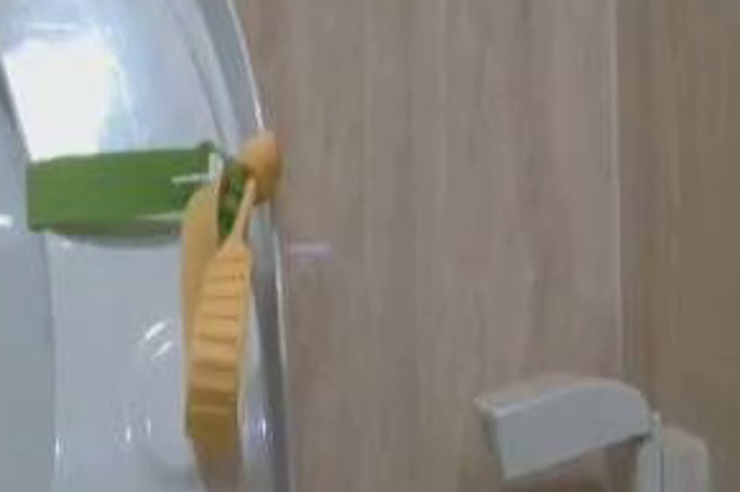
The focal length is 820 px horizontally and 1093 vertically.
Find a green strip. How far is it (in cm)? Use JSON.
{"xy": [113, 184], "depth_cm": 31.6}
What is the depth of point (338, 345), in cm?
64.5
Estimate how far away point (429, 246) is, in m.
0.660
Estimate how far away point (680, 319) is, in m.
0.617
